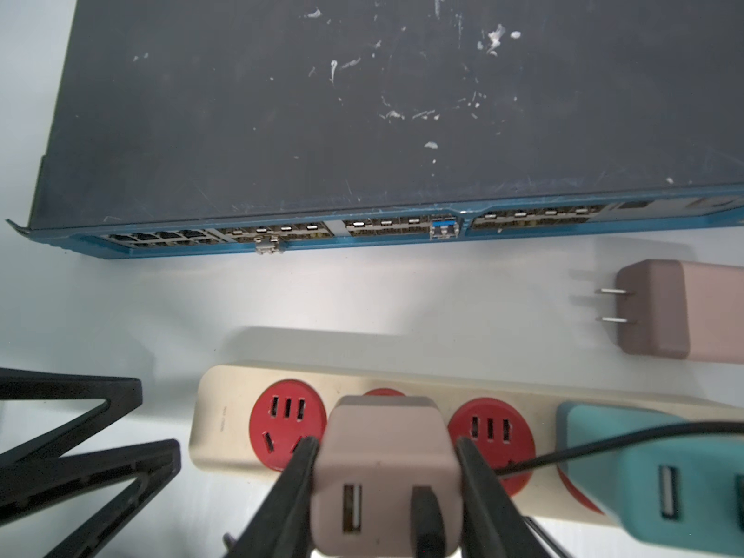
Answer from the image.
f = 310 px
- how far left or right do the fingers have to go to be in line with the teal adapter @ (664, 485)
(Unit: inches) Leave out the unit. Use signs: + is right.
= 2.9
